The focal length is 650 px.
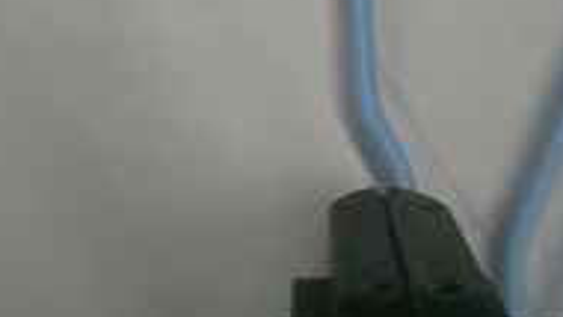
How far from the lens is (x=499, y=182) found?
0.117m

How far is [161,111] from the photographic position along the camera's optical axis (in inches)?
4.95

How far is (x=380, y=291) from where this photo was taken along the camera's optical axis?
0.077 meters

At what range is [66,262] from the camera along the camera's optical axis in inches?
4.92

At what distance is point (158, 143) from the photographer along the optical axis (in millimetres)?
125

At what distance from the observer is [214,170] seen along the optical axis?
0.123 meters

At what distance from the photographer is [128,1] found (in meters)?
0.129

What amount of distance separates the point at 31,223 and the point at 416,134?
0.075m

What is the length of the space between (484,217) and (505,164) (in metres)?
0.011

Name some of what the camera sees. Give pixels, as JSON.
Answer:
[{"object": "thin blue wire", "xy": [360, 37]}]

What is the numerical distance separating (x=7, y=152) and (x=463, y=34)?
0.295ft

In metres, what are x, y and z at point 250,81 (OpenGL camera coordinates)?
(-0.006, 0.014, -0.124)

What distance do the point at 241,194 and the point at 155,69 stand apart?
29mm

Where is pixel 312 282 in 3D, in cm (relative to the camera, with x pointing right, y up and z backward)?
(0.4, -1.7, -8.6)

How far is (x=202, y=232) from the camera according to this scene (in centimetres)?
12.2
